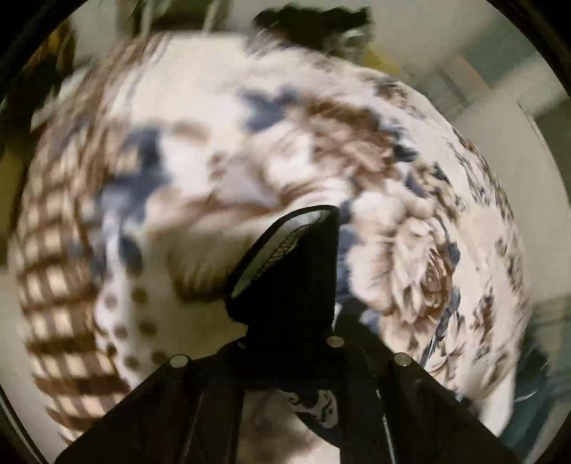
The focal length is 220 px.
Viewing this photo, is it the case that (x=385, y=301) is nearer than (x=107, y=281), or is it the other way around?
(x=107, y=281)

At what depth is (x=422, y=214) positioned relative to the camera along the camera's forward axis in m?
0.182

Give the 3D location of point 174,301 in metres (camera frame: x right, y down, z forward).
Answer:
(-0.058, 0.031, 0.097)

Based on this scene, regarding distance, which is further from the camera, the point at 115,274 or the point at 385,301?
the point at 385,301

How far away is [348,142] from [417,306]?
0.149 m

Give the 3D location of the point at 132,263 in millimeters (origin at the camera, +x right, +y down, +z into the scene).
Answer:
(-81, 12, 92)

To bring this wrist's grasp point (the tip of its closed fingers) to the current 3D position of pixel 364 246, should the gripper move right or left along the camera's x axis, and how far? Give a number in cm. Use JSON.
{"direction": "right", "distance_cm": 5.2}

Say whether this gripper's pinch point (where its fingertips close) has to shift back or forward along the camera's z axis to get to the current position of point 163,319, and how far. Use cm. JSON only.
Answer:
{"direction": "back", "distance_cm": 3.9}

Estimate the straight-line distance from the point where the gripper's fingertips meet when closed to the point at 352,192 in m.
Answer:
0.088

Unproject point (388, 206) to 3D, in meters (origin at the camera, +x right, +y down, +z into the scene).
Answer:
(0.081, -0.028, 0.166)

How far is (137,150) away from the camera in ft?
0.357

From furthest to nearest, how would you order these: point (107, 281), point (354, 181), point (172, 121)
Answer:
point (354, 181), point (172, 121), point (107, 281)

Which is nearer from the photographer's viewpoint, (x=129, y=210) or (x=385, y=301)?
(x=129, y=210)

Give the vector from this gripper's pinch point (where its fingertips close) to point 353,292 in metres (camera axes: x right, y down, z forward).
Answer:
(0.042, -0.001, 0.004)

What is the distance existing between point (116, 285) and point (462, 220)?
34.6 cm

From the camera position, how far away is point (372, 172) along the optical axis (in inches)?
6.74

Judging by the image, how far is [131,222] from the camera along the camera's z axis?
97 mm

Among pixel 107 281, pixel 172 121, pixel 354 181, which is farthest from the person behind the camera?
pixel 354 181

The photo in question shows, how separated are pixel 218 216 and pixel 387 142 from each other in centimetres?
18.4

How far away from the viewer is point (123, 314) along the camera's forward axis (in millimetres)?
83

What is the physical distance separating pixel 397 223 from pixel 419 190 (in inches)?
2.59

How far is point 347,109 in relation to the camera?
0.192 m

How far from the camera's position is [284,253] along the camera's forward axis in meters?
0.090

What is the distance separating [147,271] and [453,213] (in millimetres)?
303

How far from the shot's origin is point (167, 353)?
8.8 cm

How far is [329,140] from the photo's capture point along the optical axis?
6.44 inches

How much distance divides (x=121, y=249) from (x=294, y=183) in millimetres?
112
